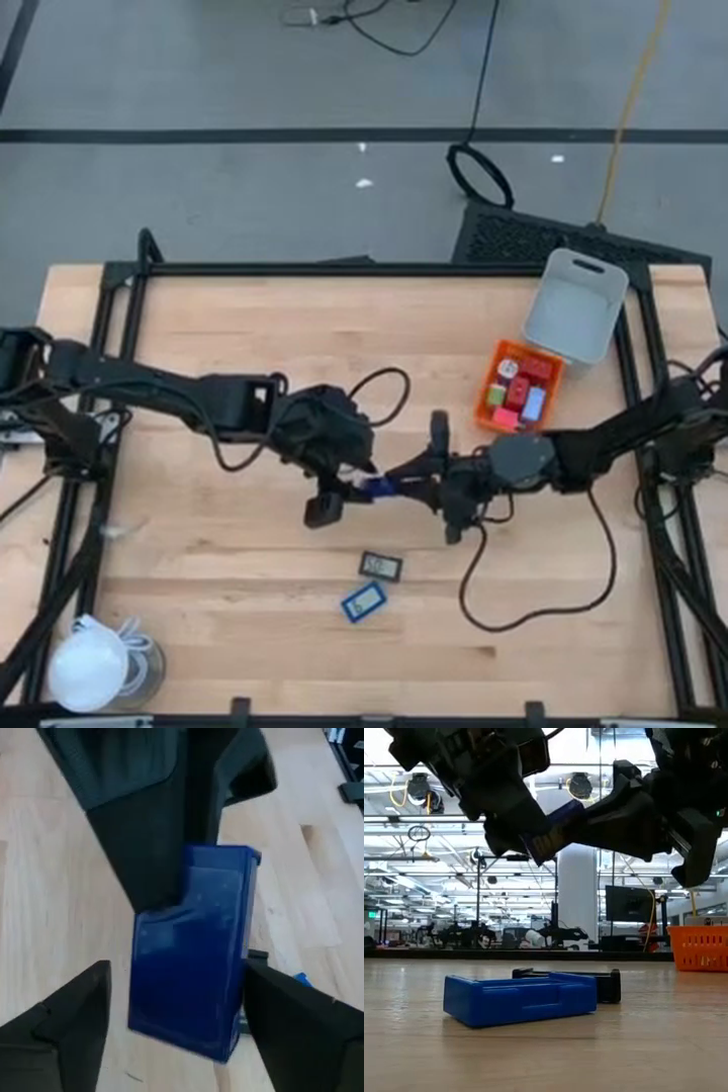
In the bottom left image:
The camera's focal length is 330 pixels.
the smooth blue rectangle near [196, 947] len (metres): 0.057
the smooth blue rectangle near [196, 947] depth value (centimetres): 9.0
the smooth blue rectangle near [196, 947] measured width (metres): 0.031
